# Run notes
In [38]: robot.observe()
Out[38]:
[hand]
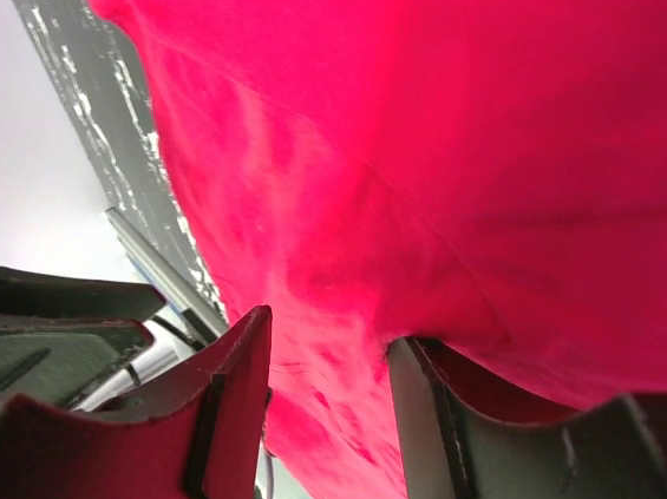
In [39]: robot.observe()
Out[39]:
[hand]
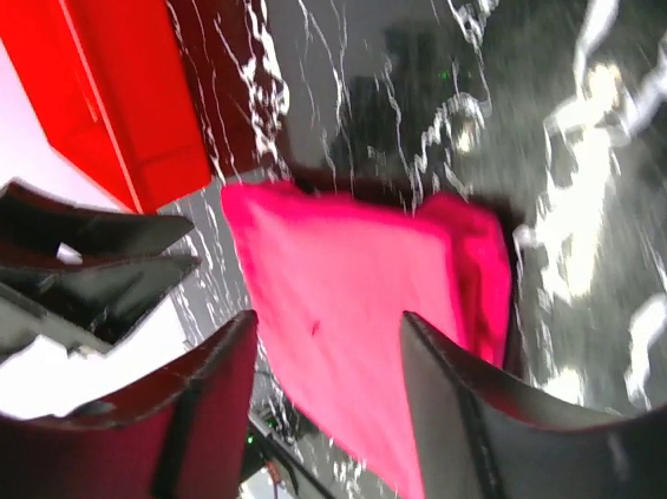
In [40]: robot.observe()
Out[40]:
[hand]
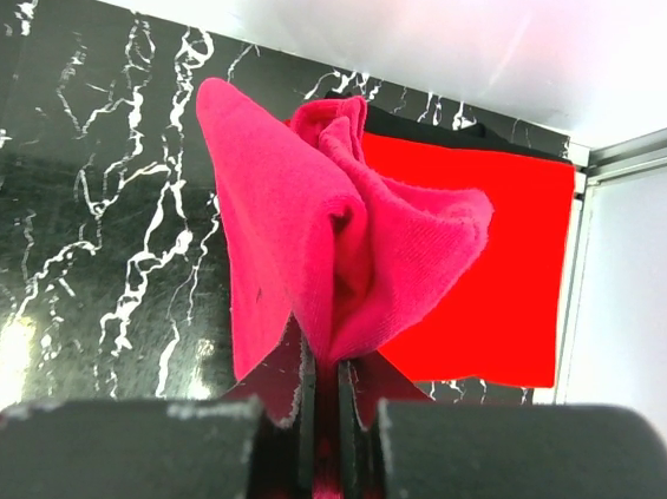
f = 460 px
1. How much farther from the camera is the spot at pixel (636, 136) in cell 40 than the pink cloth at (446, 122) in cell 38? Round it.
14 inches.
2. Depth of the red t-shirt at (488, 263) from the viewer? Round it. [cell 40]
16 inches.
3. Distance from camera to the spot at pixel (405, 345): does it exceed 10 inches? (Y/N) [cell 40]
Y.
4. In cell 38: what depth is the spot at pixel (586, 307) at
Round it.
3 inches.
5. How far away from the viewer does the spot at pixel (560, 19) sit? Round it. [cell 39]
6 inches.
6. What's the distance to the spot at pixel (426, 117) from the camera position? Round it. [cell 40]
18 inches.
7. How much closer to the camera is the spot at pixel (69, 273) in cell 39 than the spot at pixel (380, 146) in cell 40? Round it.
4 inches.
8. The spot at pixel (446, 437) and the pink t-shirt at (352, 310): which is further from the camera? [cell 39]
The pink t-shirt at (352, 310).
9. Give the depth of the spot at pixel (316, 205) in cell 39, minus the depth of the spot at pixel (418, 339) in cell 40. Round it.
-4 inches.
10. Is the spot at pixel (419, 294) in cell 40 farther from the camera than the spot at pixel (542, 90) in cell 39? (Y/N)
N.
